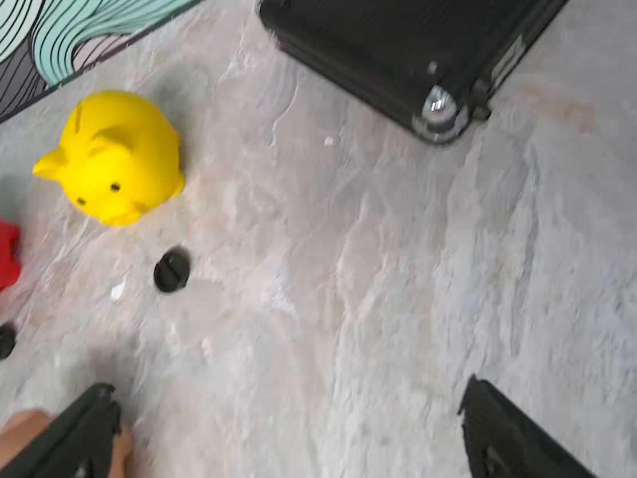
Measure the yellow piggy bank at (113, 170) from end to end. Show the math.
Real span ~ 11.0 cm
Opposite edges: (84, 212), (157, 108)
Apparent span = sqrt((157 - 84)**2 + (212 - 108)**2) = 127 px
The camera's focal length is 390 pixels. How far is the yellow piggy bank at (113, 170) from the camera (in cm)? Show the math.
Depth = focal length * real span / apparent span = 390 * 11.0 / 127 = 33.8 cm
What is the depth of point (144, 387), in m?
0.33
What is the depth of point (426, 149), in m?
0.31
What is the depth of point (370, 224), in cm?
30.9
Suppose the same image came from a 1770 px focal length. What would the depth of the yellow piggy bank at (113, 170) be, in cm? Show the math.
Depth = focal length * real span / apparent span = 1770 * 11.0 / 127 = 153.3 cm
